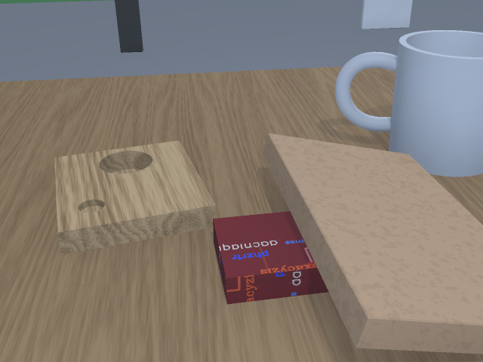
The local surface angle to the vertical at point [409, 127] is 2°.
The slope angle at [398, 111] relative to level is 88°.
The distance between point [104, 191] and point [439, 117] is 20 cm.
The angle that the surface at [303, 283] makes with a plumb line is 0°.
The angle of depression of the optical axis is 28°.
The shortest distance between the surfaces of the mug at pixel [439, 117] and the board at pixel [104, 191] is 11 cm.
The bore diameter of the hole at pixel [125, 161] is 3 cm.
